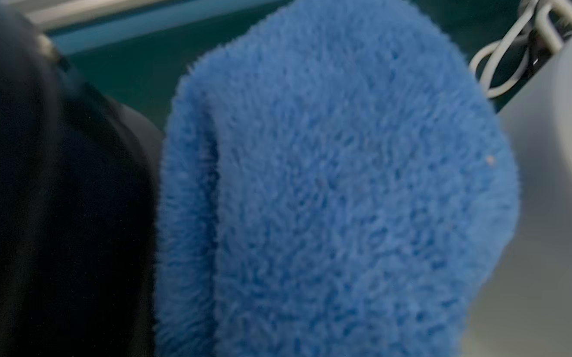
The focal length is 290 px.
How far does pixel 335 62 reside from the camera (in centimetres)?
5.7

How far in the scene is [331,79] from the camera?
57 mm

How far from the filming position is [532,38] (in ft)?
0.736

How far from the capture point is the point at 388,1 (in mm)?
63

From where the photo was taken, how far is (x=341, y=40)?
59mm

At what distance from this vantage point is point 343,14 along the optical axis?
62 millimetres

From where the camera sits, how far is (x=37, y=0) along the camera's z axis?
0.282 metres

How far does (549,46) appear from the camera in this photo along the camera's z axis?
0.709 ft

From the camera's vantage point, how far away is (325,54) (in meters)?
0.058
